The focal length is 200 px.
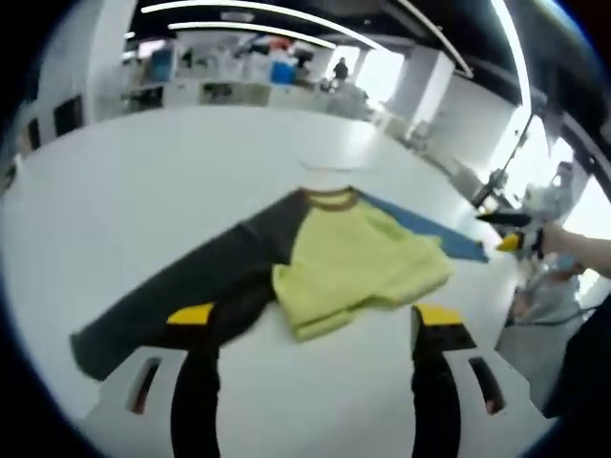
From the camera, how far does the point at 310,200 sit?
37.7 cm

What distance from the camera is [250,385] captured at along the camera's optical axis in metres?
0.146

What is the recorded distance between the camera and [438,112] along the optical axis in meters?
3.599

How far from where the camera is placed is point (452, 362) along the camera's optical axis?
20.2 centimetres

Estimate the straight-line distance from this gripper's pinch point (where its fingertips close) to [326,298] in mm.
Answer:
116

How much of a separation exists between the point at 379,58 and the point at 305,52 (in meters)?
2.060

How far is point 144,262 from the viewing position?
19.3 centimetres

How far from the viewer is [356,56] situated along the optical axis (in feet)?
14.215

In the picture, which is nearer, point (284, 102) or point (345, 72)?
point (284, 102)

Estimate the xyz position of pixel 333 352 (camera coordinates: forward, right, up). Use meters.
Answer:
(0.196, 0.023, -0.144)

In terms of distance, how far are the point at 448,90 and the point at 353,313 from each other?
547.5cm

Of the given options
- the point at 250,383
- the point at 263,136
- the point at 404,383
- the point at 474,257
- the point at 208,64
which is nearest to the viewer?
the point at 250,383

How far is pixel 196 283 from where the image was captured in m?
0.203

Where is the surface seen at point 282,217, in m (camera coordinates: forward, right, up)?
(0.326, -0.050, 0.012)

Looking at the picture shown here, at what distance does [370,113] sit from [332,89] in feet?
2.008

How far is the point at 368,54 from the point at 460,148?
11.954 ft

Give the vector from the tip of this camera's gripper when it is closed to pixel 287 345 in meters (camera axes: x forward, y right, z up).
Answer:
(0.065, -0.025, -0.080)

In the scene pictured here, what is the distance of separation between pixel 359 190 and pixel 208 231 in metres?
0.333

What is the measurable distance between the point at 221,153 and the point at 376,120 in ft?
8.910

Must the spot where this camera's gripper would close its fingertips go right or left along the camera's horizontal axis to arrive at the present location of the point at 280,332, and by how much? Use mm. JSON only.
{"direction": "left", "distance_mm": 34}

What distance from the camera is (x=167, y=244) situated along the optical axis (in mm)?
226

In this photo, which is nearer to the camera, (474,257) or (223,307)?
(223,307)

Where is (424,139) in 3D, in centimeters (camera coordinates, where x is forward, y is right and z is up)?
(329.6, 216.7, 165.8)

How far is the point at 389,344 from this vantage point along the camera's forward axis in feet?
0.704

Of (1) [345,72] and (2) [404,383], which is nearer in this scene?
(2) [404,383]

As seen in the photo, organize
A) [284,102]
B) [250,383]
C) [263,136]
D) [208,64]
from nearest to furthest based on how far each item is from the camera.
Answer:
[250,383] < [263,136] < [284,102] < [208,64]

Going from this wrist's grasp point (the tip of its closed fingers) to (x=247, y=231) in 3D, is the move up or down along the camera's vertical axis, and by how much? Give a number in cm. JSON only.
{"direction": "up", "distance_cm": 4.1}
